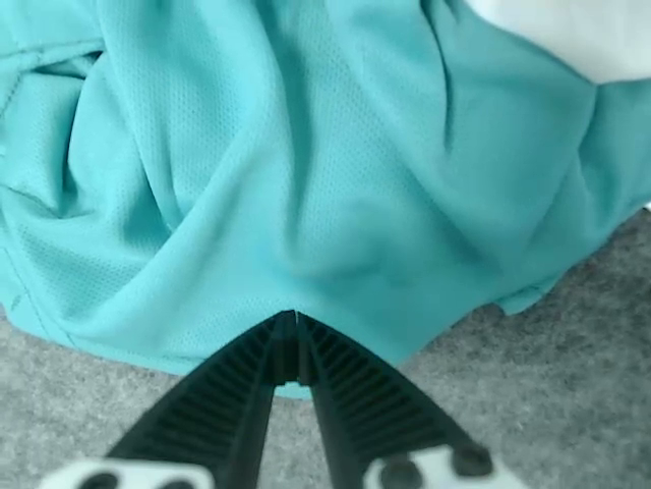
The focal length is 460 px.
**Question:** Guess how far point 441,153 is from the lens. [mm]
**Answer:** Around 109 mm

**Question:** Guess how far point 257,158 is from the lens. [mm]
**Answer:** Around 109 mm

**Question:** Guess how far point 642,216 is from the lens. [mm]
**Answer:** Around 130 mm

**Question:** Guess how far point 37,248 is from the lens. [mm]
**Answer:** Around 133 mm

**Question:** Guess how far point 484,148 is from the lens. [mm]
**Answer:** Around 110 mm

**Question:** Guess how far point 54,259 is from the lens. [mm]
**Answer:** Around 134 mm

**Question:** Need depth of point 583,415 from the camera. [mm]
**Answer:** Around 145 mm

**Question:** Please compute the straight-line distance between point 37,248 and point 257,158. [mm]
**Answer:** Around 75 mm

